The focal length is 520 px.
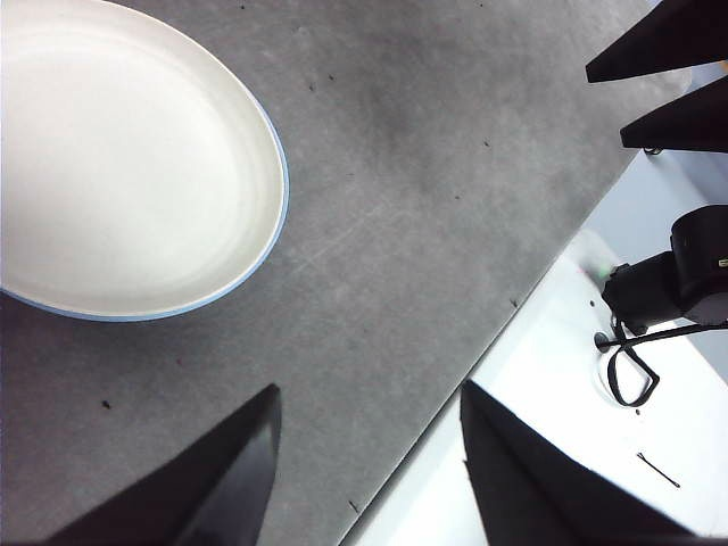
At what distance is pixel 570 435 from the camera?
432mm

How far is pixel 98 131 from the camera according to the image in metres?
0.313

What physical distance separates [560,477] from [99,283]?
264 millimetres

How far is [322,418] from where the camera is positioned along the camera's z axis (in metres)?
0.335

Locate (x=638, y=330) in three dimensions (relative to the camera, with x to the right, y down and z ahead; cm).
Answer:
(25.2, 5.4, 49.2)

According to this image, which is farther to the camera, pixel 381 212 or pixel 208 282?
pixel 381 212

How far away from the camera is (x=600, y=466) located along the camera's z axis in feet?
1.432

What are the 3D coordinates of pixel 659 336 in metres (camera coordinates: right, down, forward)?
(0.260, 0.057, 0.471)

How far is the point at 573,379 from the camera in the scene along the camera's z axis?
456 millimetres

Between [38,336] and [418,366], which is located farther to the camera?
[418,366]

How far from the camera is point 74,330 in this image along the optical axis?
11.13 inches

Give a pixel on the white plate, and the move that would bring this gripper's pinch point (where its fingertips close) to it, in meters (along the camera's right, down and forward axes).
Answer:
(124, 160), offset (-0.151, -0.098, 0.192)

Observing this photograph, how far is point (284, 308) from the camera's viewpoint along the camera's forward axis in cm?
34.8

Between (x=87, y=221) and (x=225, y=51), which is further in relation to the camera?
(x=225, y=51)

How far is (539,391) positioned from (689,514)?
197 mm

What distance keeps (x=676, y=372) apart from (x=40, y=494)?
547 millimetres

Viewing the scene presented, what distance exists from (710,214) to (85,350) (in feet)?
1.521

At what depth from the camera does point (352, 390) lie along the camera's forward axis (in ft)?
1.151
